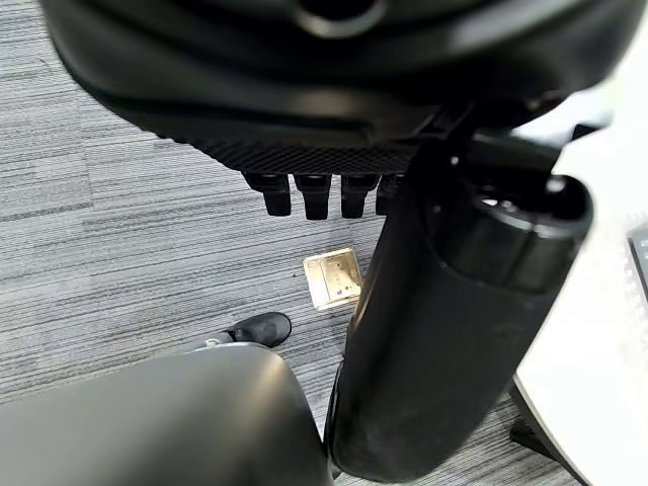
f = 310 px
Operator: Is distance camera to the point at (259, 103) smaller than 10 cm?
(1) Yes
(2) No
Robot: 1
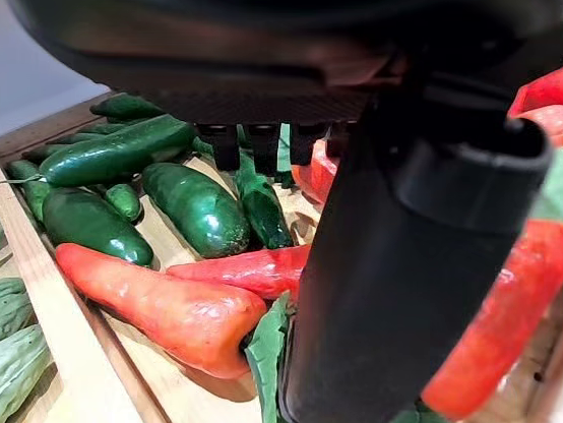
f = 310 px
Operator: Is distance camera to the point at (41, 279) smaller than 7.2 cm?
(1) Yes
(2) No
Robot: 2
